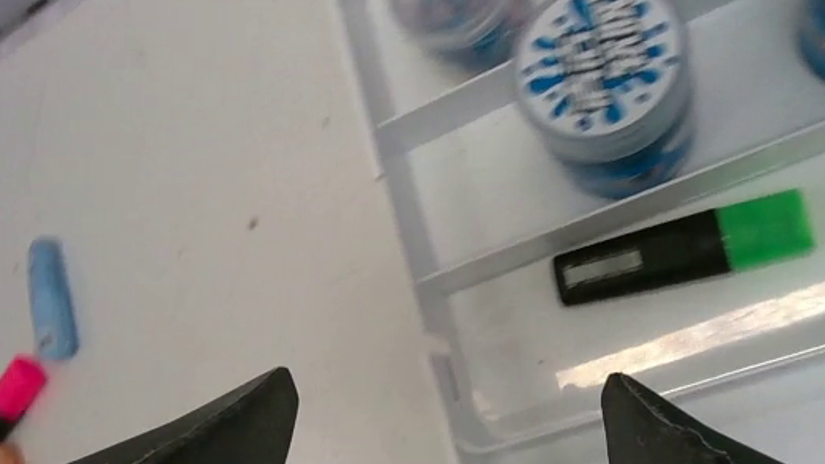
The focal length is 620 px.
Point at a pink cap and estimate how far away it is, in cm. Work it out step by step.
Pixel: (19, 387)
Endpoints: (0, 377), (33, 399)
Size in the image = √((33 − 0)² + (399 − 377)²) = 40 px
Actual size ≈ 2.5 cm
Distance = focal length × actual size / size in the image = 620 × 2.5 / 40 = 38.8 cm
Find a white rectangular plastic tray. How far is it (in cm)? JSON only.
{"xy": [808, 355], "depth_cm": 24.7}
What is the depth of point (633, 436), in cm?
12.4
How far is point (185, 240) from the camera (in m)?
0.379
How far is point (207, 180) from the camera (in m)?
0.378
